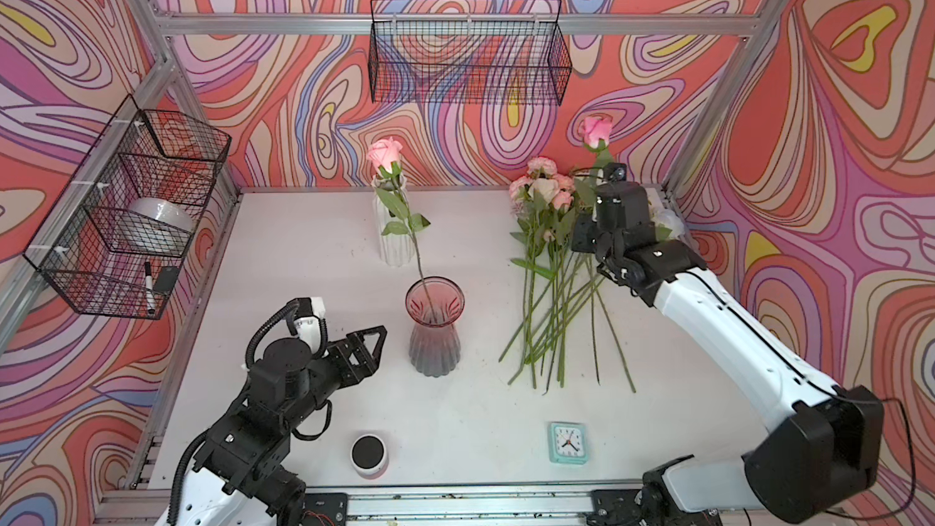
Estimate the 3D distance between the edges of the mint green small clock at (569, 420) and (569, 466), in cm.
7.5
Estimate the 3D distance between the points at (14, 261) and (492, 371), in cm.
77.8
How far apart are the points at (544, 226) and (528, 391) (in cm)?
38.3
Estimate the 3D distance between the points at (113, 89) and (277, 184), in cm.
49.3
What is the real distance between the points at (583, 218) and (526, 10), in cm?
47.9
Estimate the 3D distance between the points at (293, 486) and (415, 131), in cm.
80.6
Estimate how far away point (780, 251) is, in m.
0.891
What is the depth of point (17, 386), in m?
0.618
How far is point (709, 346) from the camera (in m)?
0.513
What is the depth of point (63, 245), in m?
0.645
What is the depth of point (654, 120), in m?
1.143
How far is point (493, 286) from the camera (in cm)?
104.0
